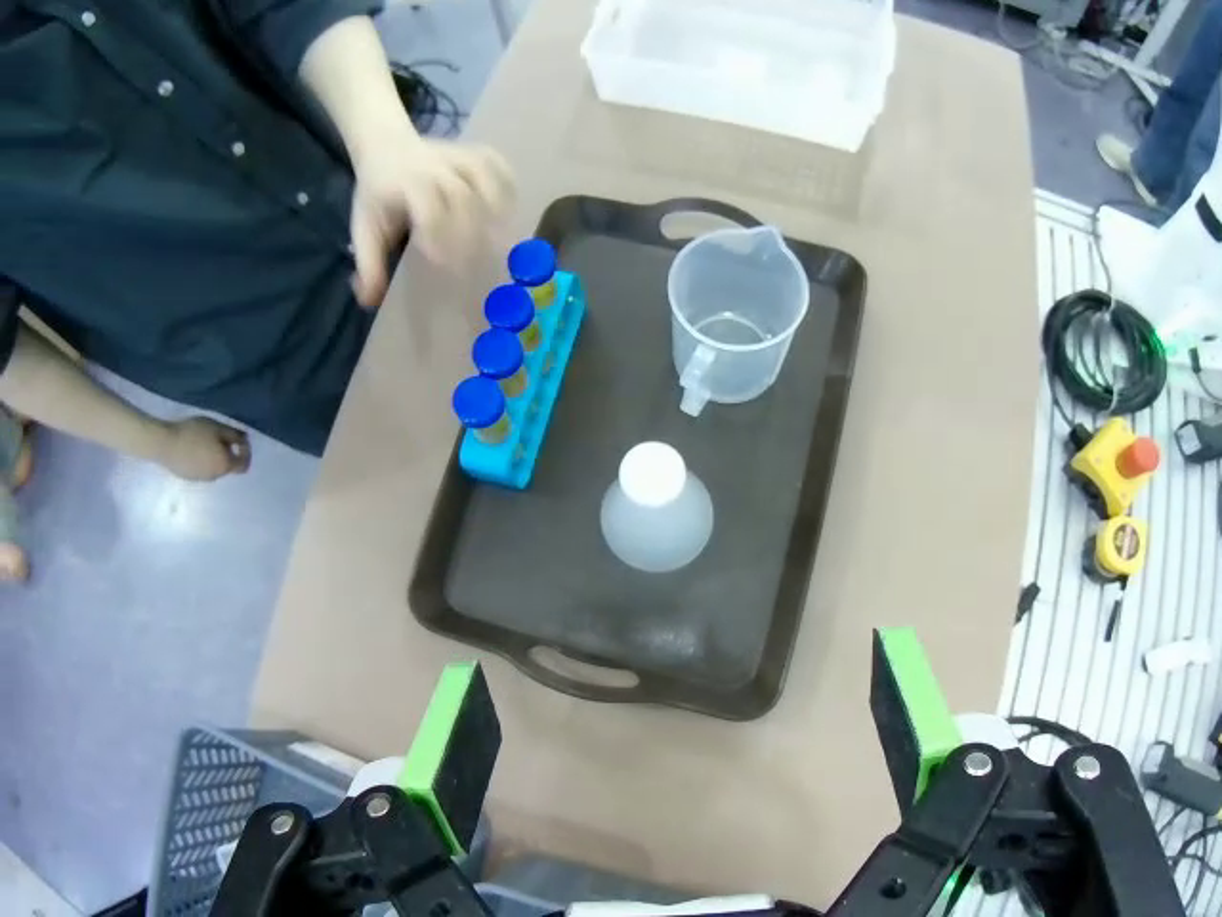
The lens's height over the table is 53 centimeters.
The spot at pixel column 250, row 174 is 13 centimeters above the table.
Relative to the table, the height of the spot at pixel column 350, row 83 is 17 centimeters.
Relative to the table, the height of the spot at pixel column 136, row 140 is 24 centimeters.
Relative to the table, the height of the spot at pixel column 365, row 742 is 0 centimeters.
